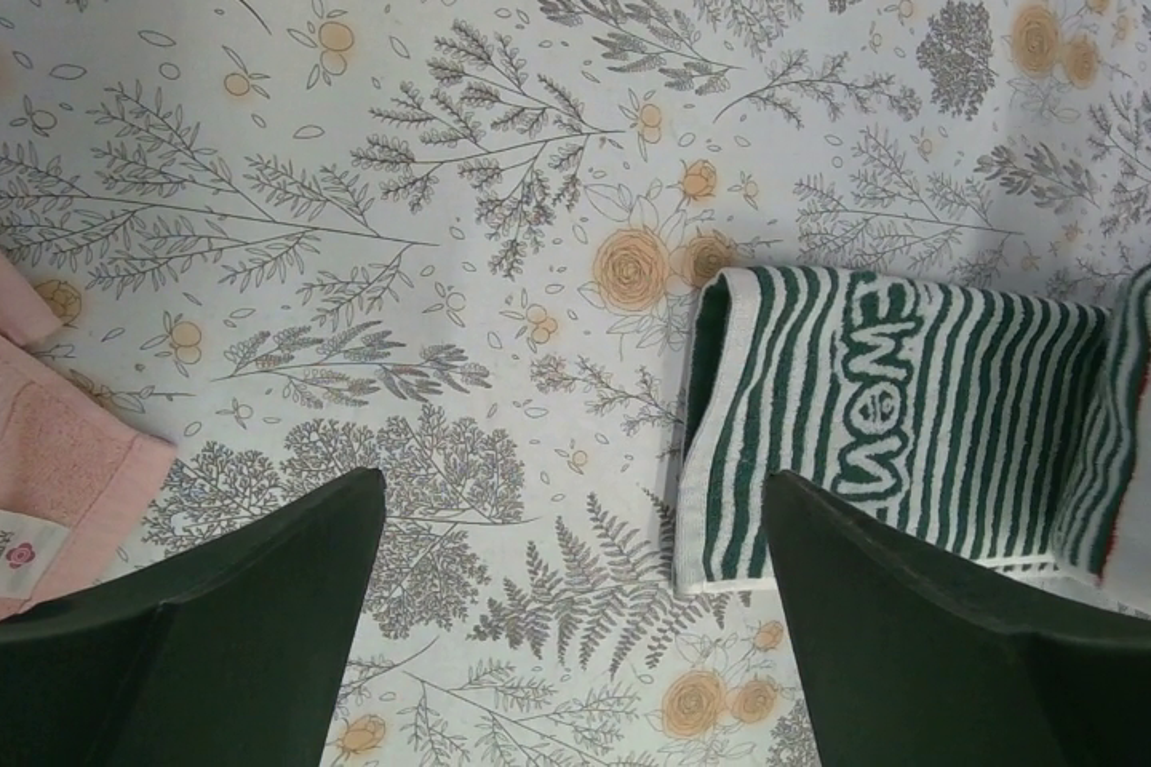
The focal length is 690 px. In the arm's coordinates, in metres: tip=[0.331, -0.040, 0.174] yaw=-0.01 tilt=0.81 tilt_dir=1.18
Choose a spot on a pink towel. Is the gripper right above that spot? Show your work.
Pink towel: pixel (15, 443)
Spot straight below the gripper: (441, 386)
Offset right in the image ≈ -0.153 m
Offset up in the image ≈ -0.013 m
Image right, in the arm's axes = (cos(yaw), sin(yaw)) = (cos(-0.01), sin(-0.01)) = (1.000, -0.010)
Image up, in the arm's axes = (-sin(yaw), cos(yaw)) = (0.010, 1.000)
Move = offset right × image right + offset up × image up = -0.153 × (1.000, -0.010) + (-0.013) × (0.010, 1.000) = (-0.153, -0.011) m
Target = tip + move = (0.331, -0.040) + (-0.153, -0.011) = (0.178, -0.051) m
Distance to move = √((-0.153)² + (-0.011)²) = 0.153 m
Lined up (within 0.02 m)? 0.153 ≥ 0.02, so no
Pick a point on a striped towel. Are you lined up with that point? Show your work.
Striped towel: pixel (884, 384)
Spot straight below the gripper: (441, 386)
Offset right in the image ≈ 0.243 m
Offset up in the image ≈ -0.010 m
Image right, in the arm's axes = (cos(yaw), sin(yaw)) = (cos(-0.01), sin(-0.01)) = (1.000, -0.010)
Image up, in the arm's axes = (-sin(yaw), cos(yaw)) = (0.010, 1.000)
Move = offset right × image right + offset up × image up = 0.243 × (1.000, -0.010) + (-0.010) × (0.010, 1.000) = (0.243, -0.012) m
Target = tip + move = (0.331, -0.040) + (0.243, -0.012) = (0.574, -0.052) m
Distance to move = √(0.243² + (-0.012)²) = 0.243 m
Lined up (within 0.02 m)? 0.243 ≥ 0.02, so no
